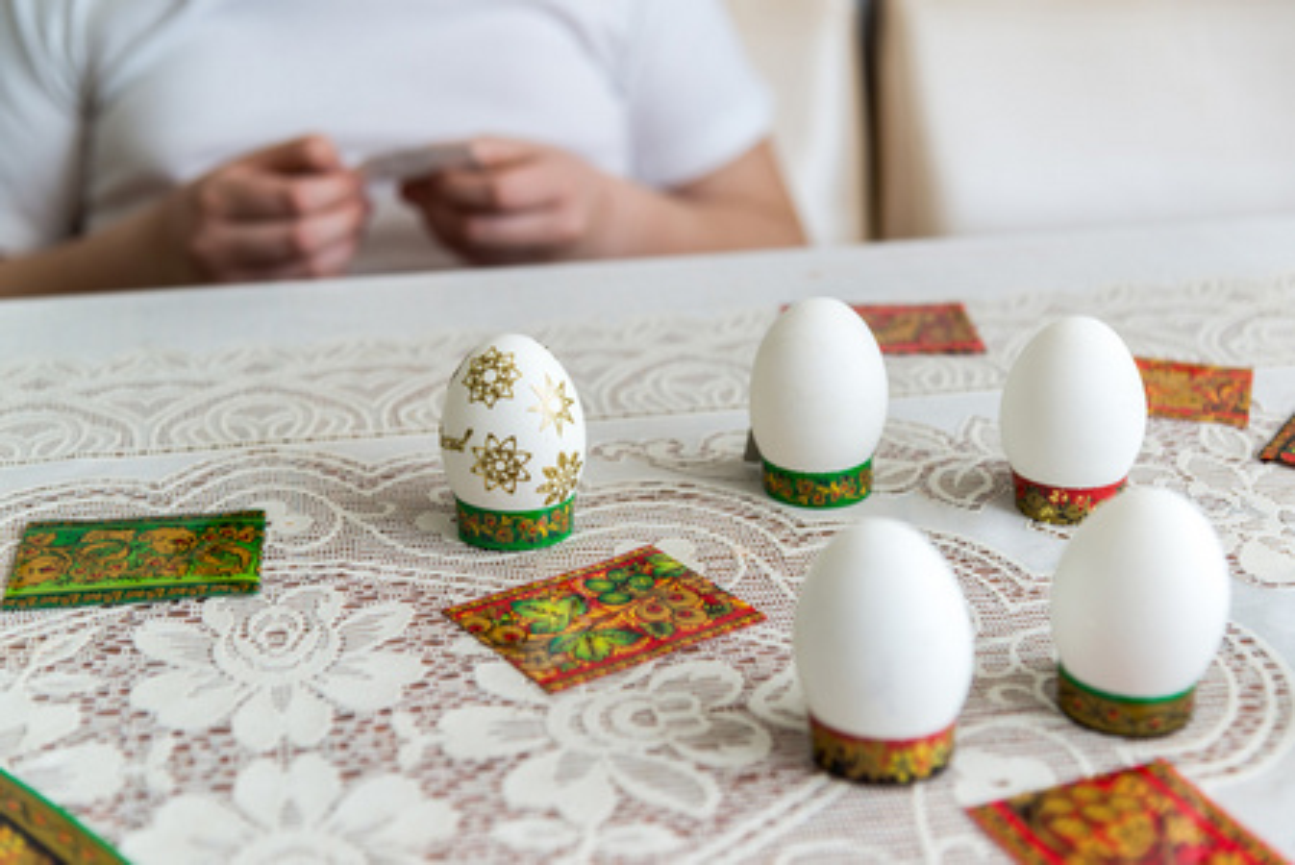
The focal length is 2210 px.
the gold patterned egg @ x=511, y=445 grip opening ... 0.04 meters
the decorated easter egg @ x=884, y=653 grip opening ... 0.04 meters
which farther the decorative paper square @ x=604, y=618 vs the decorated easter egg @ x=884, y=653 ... The decorative paper square
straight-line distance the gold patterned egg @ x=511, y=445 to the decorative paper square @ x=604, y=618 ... 0.06 meters
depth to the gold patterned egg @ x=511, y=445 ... 0.59 meters
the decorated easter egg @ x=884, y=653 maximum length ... 0.06 meters
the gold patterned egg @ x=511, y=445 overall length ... 0.06 meters
